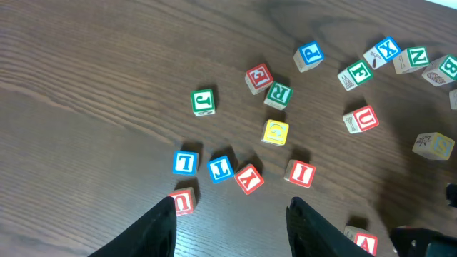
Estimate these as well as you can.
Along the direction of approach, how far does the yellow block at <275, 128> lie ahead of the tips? 21.8 cm
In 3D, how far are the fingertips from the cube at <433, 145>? 36.3 cm
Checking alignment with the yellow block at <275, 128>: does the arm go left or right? right
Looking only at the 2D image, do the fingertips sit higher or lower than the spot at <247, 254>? higher
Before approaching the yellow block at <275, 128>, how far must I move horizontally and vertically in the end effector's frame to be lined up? 6.3 cm right, 6.9 cm down
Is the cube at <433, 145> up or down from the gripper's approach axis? down
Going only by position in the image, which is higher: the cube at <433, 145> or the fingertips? the cube at <433, 145>
